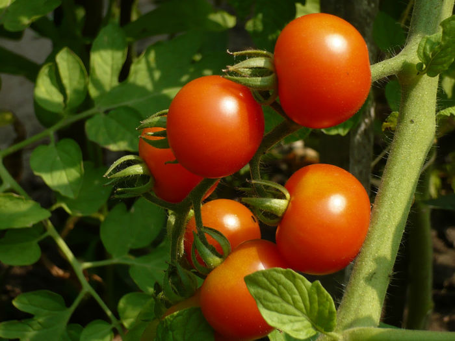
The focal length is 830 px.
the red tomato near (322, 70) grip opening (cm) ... 3.2
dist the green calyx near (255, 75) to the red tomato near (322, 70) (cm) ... 1.9
